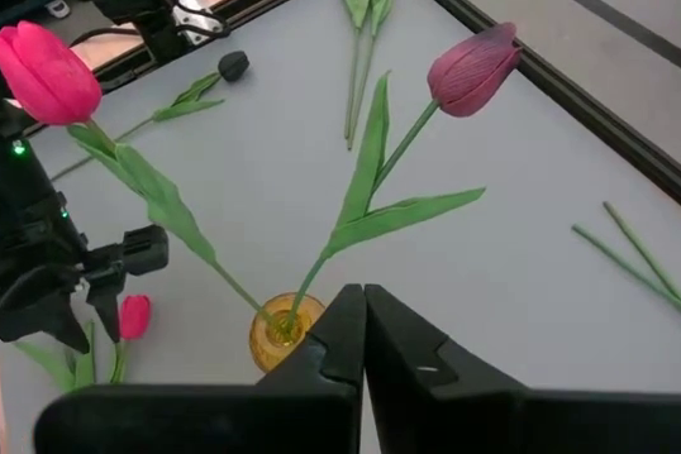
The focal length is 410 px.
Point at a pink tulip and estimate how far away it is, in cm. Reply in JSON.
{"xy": [53, 85], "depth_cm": 19.1}
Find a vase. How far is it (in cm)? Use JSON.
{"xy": [272, 342], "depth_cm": 31.9}
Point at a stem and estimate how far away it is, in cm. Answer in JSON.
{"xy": [366, 68], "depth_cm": 55.2}
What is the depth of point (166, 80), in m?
0.60
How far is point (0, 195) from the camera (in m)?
0.29
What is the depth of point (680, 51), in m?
1.48
